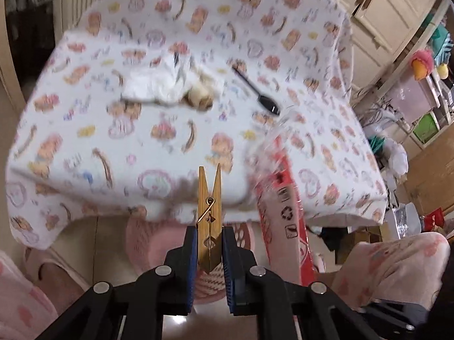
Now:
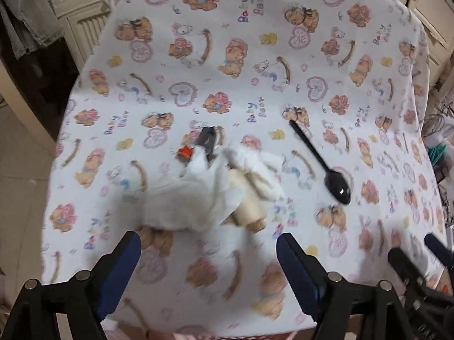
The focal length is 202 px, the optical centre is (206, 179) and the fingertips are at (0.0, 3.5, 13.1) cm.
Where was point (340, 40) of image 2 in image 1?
[275, 16]
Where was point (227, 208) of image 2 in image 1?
[187, 84]
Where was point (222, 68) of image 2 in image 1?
[187, 25]
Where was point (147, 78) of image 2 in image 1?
[133, 24]
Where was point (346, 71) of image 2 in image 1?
[279, 39]
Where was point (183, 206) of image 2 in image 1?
[155, 82]
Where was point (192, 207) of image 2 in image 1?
[161, 83]
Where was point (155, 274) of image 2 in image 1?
[124, 132]
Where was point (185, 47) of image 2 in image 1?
[167, 6]
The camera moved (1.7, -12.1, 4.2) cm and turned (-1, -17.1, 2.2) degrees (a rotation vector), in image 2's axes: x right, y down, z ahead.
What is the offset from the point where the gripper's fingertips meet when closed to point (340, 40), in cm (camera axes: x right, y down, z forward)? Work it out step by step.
In image 1: (275, 16)
Lens distortion: too large to triangulate
Depth: about 14.7 cm
Right of the camera: about 14.8 cm
Down from the camera: about -15.5 cm
From the fingertips = (right, down, depth) - fingertips = (14.8, -15.5, 14.7) - (0.0, 3.5, 13.1) = (14.8, -19.0, 1.6) cm
Between the fingers? no
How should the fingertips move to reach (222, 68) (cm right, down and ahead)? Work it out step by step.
In image 1: (187, 25)
Lens distortion: too large to triangulate
Depth: about 19.8 cm
Right of the camera: about 1.7 cm
Down from the camera: about -12.2 cm
From the fingertips = (right, down, depth) - fingertips = (1.7, -12.2, 19.8) - (0.0, 3.5, 13.1) = (1.7, -15.7, 6.7) cm
Between the fingers? no
